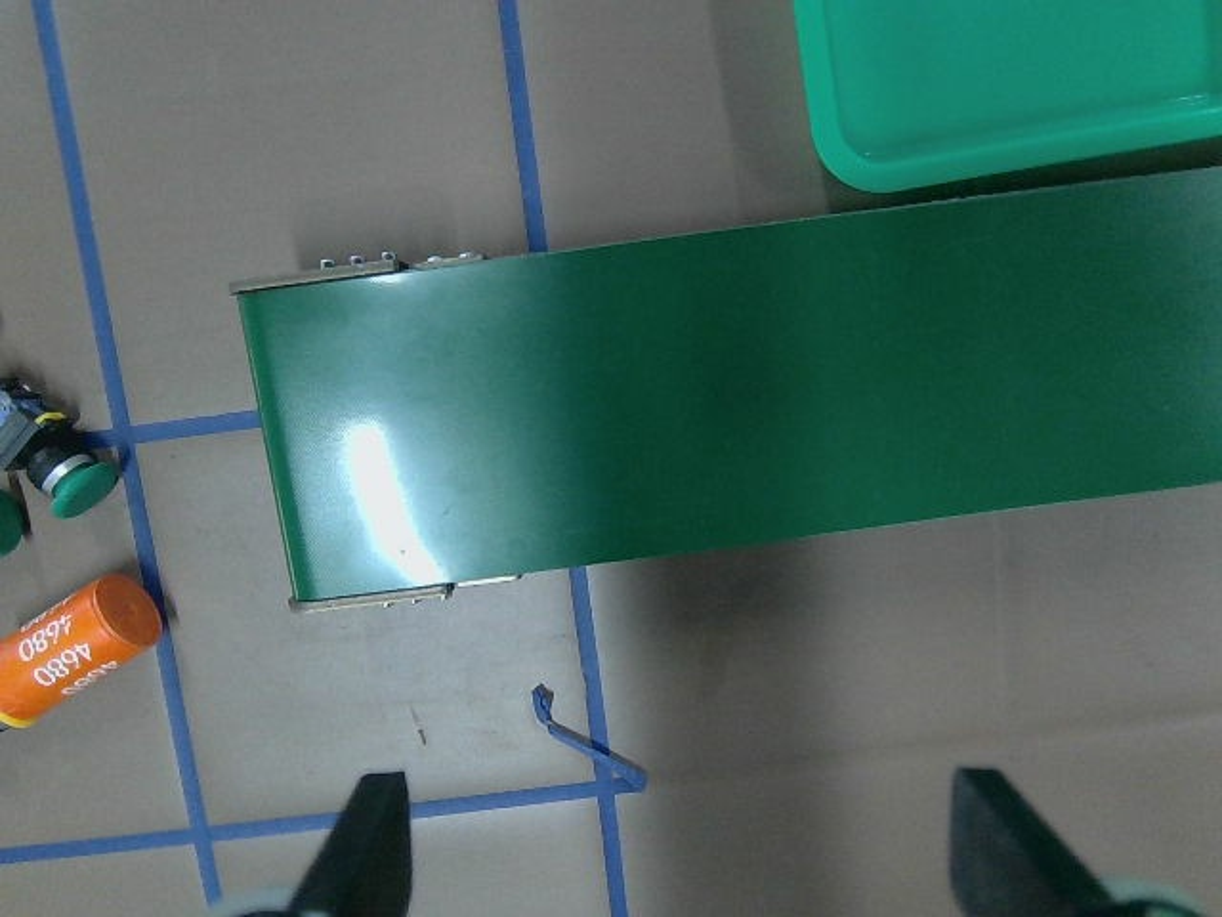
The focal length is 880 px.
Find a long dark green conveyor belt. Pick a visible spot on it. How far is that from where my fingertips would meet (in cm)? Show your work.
Where the fingertips would meet: pixel (684, 779), depth ≈ 16.0 cm
Long dark green conveyor belt: pixel (764, 394), depth ≈ 41.4 cm
Ahead = object depth − fingertip depth = 41.4 − 16.0 = 25.4 cm
Right of the fingertips ≈ 5.6 cm
Down from the fingertips ≈ -8.8 cm
Straight-line distance = √(ahead² + right² + down²) = √(25.4² + 5.6² + (-8.8)²) = 27.5 cm
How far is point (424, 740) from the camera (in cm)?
51.3
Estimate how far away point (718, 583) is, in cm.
50.2
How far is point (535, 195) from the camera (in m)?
0.47
